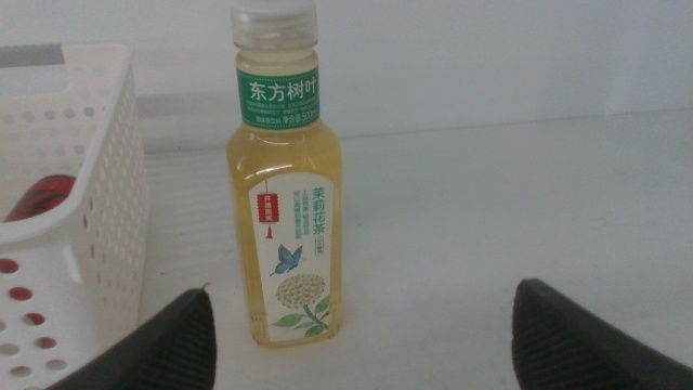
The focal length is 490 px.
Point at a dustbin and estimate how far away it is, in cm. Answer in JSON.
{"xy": [92, 218], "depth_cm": 22.7}
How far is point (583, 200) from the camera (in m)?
0.465
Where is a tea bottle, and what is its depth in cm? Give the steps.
Location: (287, 189)
Edge pixels: (230, 175), (341, 170)
Size in the image = sqrt((341 - 230)^2 + (175 - 170)^2) = 111 px
Actual size ≈ 5.6 cm
Distance = focal length * actual size / size in the image = 490 * 5.6 / 111 = 24.7 cm
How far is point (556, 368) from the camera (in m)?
0.097
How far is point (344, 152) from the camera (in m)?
0.553
